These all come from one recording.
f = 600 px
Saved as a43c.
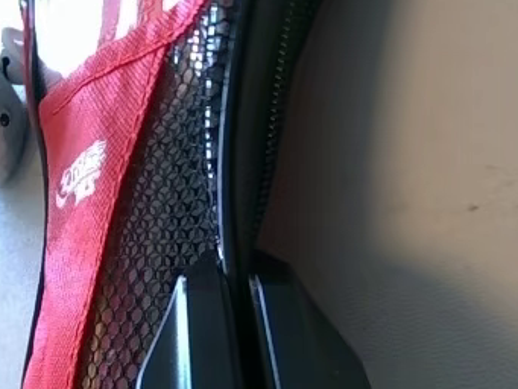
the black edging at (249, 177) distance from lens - 12.4 cm
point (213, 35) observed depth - 13.0 cm
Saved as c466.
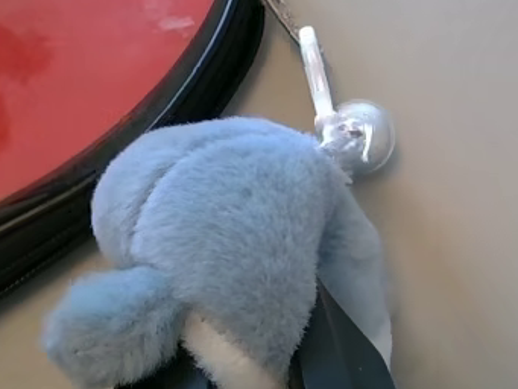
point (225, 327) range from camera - 9.6 cm
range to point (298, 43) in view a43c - 13.2 cm
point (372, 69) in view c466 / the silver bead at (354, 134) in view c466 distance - 2.9 cm
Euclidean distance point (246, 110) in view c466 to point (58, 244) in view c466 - 7.2 cm
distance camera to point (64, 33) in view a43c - 19.5 cm
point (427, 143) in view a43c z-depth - 12.9 cm
